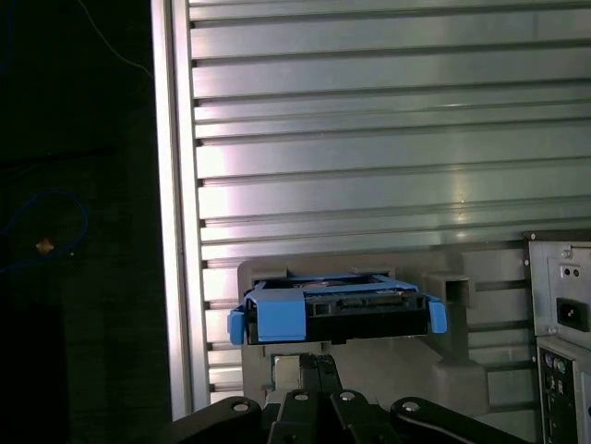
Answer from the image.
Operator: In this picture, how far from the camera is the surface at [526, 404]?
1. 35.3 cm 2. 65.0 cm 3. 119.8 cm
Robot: 1
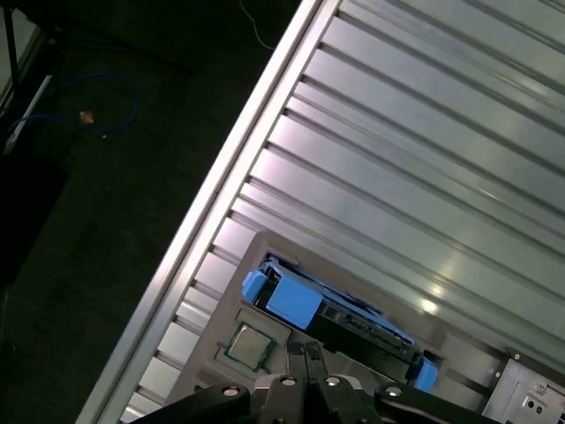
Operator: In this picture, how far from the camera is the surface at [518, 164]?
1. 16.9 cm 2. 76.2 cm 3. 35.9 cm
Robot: 3
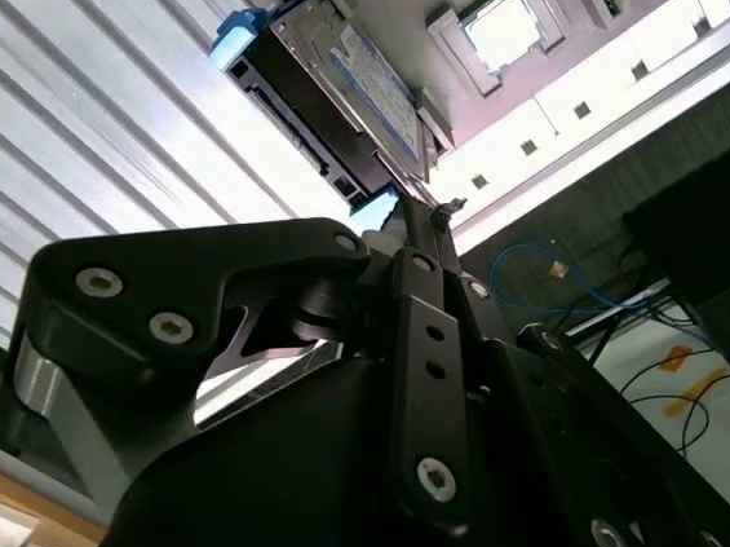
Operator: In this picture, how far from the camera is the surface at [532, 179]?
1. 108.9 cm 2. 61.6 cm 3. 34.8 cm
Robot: 3
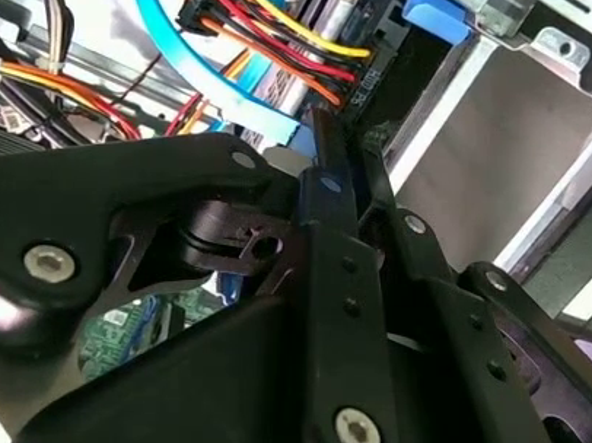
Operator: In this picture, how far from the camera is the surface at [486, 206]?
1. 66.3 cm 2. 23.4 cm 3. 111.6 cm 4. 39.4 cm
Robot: 2
